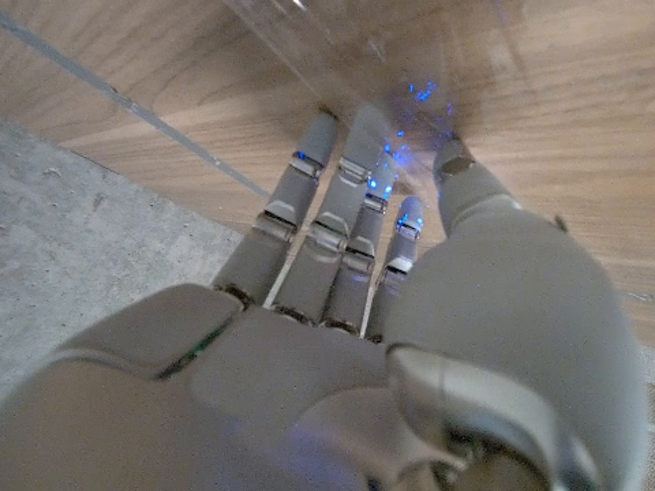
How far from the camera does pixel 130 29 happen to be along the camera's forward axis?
0.14 m

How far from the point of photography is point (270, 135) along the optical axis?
173 mm

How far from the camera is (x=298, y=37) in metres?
0.10

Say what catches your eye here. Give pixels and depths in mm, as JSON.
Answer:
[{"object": "sheet", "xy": [370, 57], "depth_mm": 100}]

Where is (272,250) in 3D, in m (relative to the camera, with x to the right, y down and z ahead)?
(-0.018, 0.002, 0.109)

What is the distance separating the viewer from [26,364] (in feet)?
1.22

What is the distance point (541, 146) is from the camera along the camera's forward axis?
0.10 meters

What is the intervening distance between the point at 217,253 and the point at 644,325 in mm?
533

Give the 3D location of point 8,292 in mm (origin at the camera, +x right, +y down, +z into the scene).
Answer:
(-318, 45, 355)

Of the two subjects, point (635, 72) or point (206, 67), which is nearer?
point (635, 72)

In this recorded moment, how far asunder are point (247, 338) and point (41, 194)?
1.348 ft

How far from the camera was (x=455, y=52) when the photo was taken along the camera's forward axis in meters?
0.09

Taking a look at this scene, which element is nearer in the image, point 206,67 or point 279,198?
point 279,198

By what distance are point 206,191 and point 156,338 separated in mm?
282

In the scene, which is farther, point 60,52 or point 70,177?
point 70,177

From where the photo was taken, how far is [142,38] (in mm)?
141

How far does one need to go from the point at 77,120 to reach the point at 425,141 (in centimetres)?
28.0

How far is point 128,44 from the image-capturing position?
14.8 centimetres
